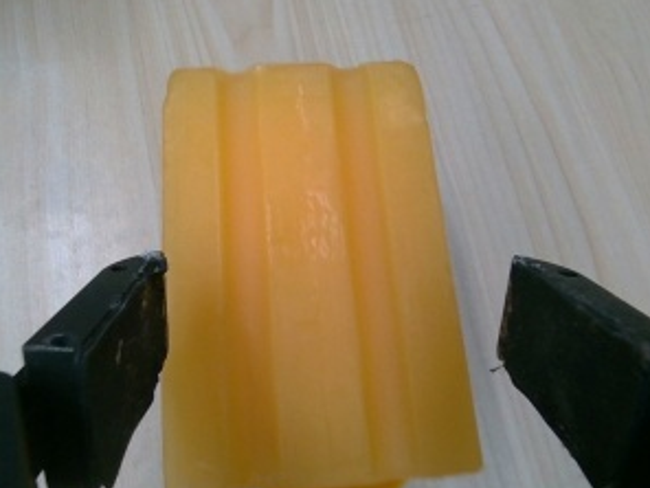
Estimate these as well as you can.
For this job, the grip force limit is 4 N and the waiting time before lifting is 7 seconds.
Operator: I need to know which is nearer the camera, the ribbed slab seen at <312, 269> or point <611, 341>.
Robot: Point <611, 341>.
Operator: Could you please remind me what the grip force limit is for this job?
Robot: It is 4 N.
Operator: Find the depth of point <550, 117>. Give it in m.
Robot: 0.238 m.
Operator: What distance separates point <225, 75> from the ribbed slab seen at <312, 269>? Give it in m.
Robot: 0.061 m.
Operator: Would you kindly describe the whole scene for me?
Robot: A yellow-orange block with lengthwise grooves is on a pale surface with a wood-grain look. Two dark gripper fingers reach in from the left and right, with the block between them.
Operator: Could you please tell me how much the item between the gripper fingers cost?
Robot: I'm sorry, but I can't tell its price from the photo.
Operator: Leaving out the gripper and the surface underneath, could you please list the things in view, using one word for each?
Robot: Block
